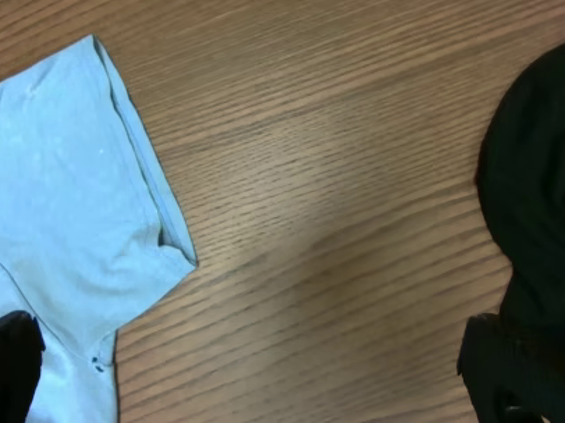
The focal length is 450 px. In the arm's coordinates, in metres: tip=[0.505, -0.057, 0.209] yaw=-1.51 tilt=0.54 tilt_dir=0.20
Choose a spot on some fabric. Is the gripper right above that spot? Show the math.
Fabric: at (11, 214)
Where the gripper would land: (277, 255)
Gap right in the picture ≈ -0.194 m
Gap up in the picture ≈ 0.025 m
Picture right, in the arm's axes = (cos(yaw), sin(yaw)) = (cos(-1.51), sin(-1.51)) = (0.061, -0.998)
Picture up, in the arm's axes = (-sin(yaw), cos(yaw)) = (0.998, 0.061)
Move = gap right × picture right + gap up × picture up = -0.194 × (0.061, -0.998) + 0.025 × (0.998, 0.061) = (0.013, 0.195) m
Target = tip + move = (0.505, -0.057) + (0.013, 0.195) = (0.518, 0.138) m
Length of the move = √(0.013² + 0.195²) = 0.195 m
Lined up (within 0.02 m)? 0.195 ≥ 0.02, so no
